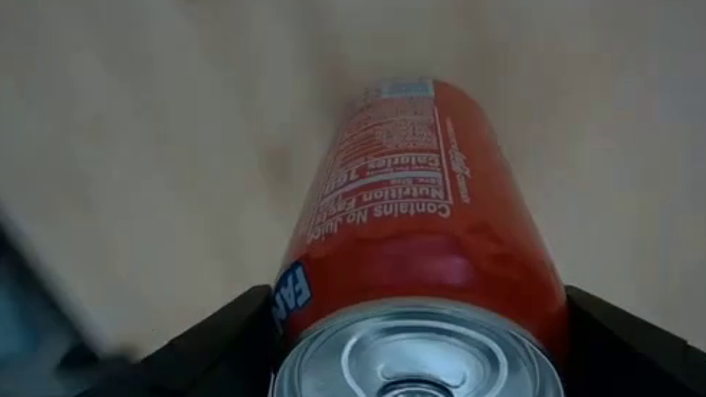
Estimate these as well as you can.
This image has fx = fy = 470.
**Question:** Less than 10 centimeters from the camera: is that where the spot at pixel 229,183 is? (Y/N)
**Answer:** N

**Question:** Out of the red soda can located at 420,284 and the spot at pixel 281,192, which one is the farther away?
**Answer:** That would be the spot at pixel 281,192.

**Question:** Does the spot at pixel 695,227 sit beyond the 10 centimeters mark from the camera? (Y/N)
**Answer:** Y

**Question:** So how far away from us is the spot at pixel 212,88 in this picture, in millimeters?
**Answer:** The depth is 194 millimeters.

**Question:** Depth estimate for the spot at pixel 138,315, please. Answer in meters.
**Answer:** That's 0.258 meters.

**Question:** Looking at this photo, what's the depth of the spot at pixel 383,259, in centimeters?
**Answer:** 7.4 centimeters.

